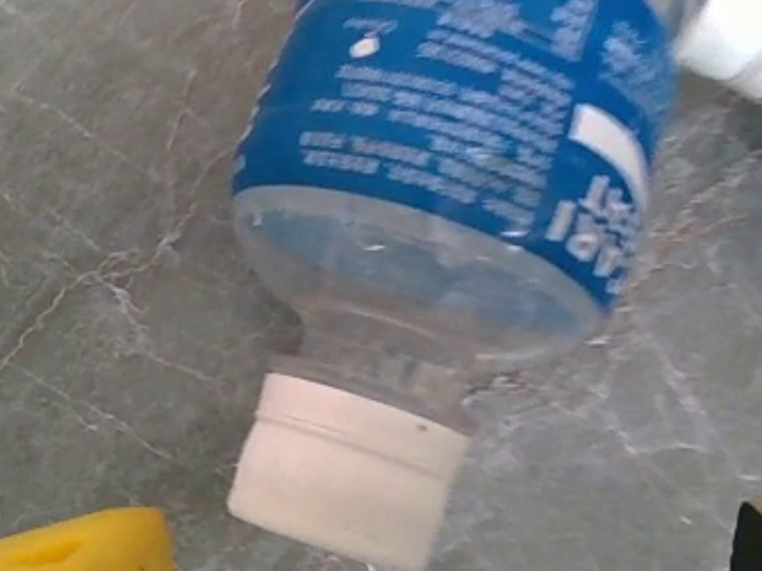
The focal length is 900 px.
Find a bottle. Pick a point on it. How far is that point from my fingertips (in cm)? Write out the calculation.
Where the fingertips would meet: at (446, 549), depth ≈ 9.4 cm
Bottle: at (442, 164), depth ≈ 11.3 cm
Ahead = object depth - fingertip depth = 11.3 - 9.4 = 1.9 cm
Right of the fingertips ≈ 0.0 cm
Down from the fingertips ≈ -4.1 cm
Distance = sqrt(ahead^2 + right^2 + down^2) = sqrt(1.9^2 + 0.0^2 + (-4.1)^2) = 4.5 cm
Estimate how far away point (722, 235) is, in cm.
19.0
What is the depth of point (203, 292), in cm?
16.3
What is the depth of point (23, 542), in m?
0.082
